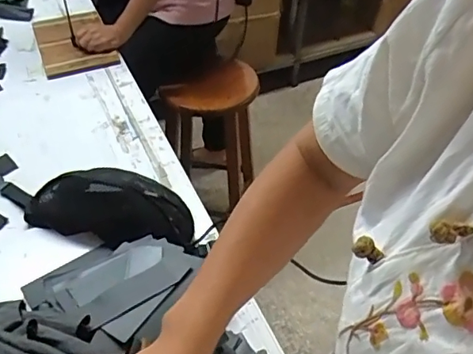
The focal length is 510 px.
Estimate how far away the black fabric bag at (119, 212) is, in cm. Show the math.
Opposite edges: (32, 196), (193, 236)
True span: about 28.3 cm
Apparent span = sqrt((193 - 32)^2 + (236 - 196)^2) = 166 px
Distance from the camera = focal length * true span / apparent span = 510 * 28.3 / 166 = 86.9 cm
